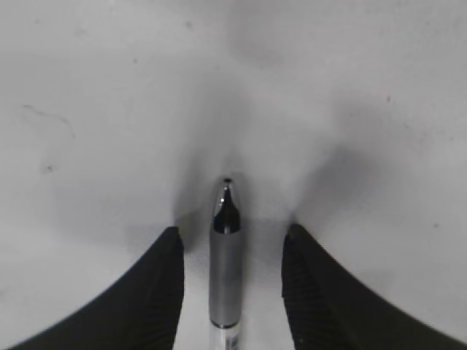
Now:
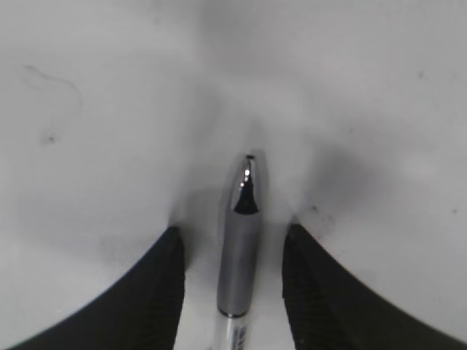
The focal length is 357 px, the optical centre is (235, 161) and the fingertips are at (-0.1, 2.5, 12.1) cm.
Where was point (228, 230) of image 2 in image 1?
[212, 245]
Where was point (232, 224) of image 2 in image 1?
[214, 240]
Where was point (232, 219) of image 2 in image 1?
[214, 236]
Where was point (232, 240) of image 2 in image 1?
[216, 255]
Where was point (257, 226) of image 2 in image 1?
[240, 242]
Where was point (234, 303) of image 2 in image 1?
[224, 315]
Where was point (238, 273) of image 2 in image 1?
[225, 287]
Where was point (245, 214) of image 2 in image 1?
[225, 233]
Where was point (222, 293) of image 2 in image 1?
[212, 306]
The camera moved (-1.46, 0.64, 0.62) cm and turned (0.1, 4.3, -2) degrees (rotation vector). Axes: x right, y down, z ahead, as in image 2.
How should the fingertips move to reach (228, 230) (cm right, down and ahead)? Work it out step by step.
In image 1: (212, 245)
Lens distortion: small
Without the rotation = (212, 245) rotated by (-0.1, -4.3, 2) degrees = (182, 245)
Disparity in x = 182 - 228 = -46 px
Pixels from centre = 182 - 235 = -53 px
Depth = (focal length * move right - pixels from centre * move ahead) / disparity = (357 * (-1.46) - (-53) * 0.62) / (-46) = (-521.22 - (-32.86)) / (-46) = -488.36 / (-46) = 10.6 cm
Right of the camera = (x - centre x) * depth / focal length = (228 - 235) * 10.6 / 357 = -0.2 cm
Down from the camera = (y - centre y) * depth / focal length = (230 - 161) * 10.6 / 357 = 2.0 cm
From the fingertips = (right, down, depth) - fingertips = (-0.2, 2.0, 10.6) - (-0.1, 2.5, 12.1) = (-0.1, -0.5, -1.5) cm
Between the fingers? maybe
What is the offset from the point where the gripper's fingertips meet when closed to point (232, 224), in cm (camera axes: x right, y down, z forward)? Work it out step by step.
In image 1: (214, 240)
Lens distortion: small
Without the rotation = (214, 240) rotated by (-0.1, -4.3, 2) degrees = (184, 240)
Disparity in x = 184 - 232 = -48 px
Pixels from centre = 184 - 235 = -51 px
Depth = (focal length * move right - pixels from centre * move ahead) / disparity = (357 * (-1.46) - (-51) * 0.62) / (-48) = (-521.22 - (-31.62)) / (-48) = -489.6 / (-48) = 10.2 cm
Right of the camera = (x - centre x) * depth / focal length = (232 - 235) * 10.2 / 357 = -0.1 cm
Down from the camera = (y - centre y) * depth / focal length = (224 - 161) * 10.2 / 357 = 1.8 cm
From the fingertips = (right, down, depth) - fingertips = (-0.1, 1.8, 10.2) - (-0.1, 2.5, 12.1) = (0.0, -0.7, -1.9) cm
Between the fingers? maybe
